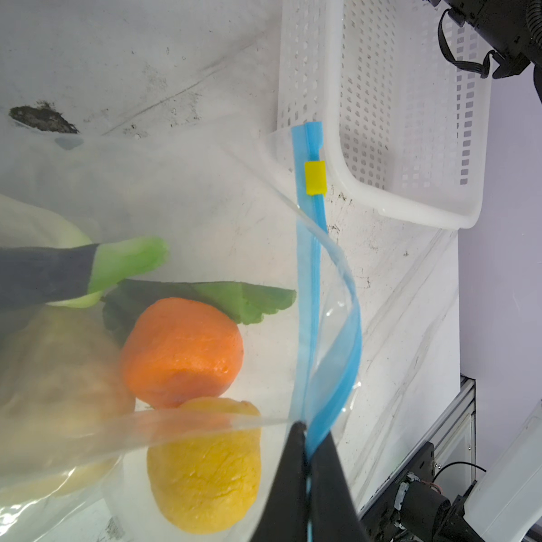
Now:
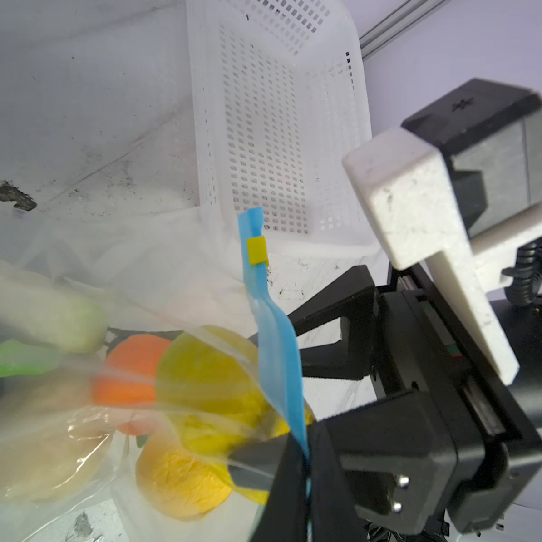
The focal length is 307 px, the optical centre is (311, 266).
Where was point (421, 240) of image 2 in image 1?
moved
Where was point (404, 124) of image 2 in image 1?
moved
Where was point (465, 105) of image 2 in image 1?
moved
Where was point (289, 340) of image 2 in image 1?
moved
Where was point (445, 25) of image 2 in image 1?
out of view
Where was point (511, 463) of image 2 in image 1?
moved
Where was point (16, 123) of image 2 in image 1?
[62, 21]
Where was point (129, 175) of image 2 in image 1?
[197, 113]
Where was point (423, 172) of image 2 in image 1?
moved
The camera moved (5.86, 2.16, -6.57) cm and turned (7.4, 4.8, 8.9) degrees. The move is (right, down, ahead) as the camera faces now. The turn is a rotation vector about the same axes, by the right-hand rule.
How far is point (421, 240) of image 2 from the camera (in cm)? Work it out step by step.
Same point in image 1: it moved, so can't triangulate
Depth by eye: about 8.1 cm
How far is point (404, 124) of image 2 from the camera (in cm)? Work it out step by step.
Same point in image 1: it moved, so can't triangulate
Depth by eye: about 8.6 cm
